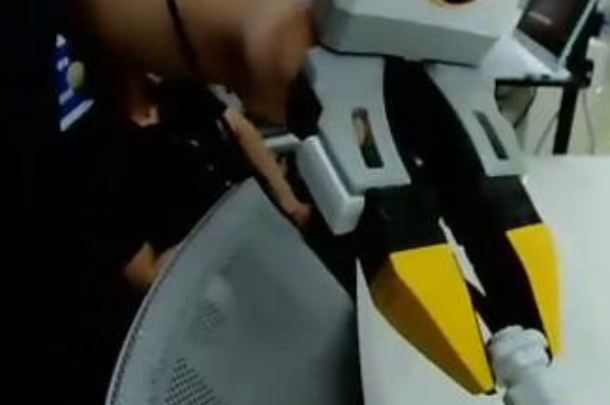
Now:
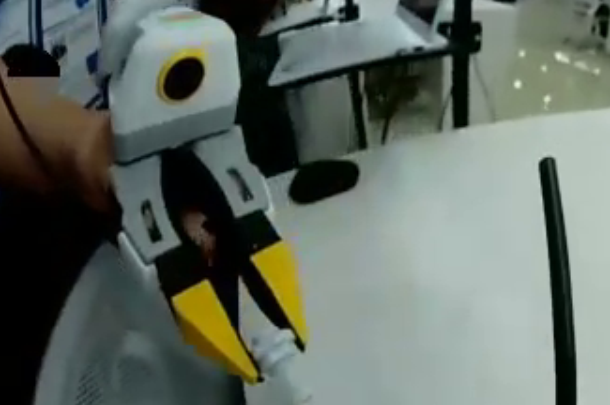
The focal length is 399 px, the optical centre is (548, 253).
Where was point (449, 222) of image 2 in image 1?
[558, 234]
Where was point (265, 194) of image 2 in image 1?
moved
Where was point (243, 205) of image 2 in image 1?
moved
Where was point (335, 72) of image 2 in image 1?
hidden
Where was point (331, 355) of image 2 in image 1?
hidden
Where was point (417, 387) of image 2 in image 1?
hidden
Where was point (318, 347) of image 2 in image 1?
hidden
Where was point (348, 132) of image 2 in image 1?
hidden
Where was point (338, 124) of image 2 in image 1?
hidden
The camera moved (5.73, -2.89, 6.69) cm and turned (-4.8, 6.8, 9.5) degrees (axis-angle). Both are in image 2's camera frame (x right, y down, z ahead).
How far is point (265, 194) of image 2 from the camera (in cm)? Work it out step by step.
Same point in image 1: it moved, so can't triangulate
Depth: about 16.4 cm
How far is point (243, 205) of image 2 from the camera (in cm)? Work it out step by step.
Same point in image 1: it moved, so can't triangulate
Depth: about 15.1 cm
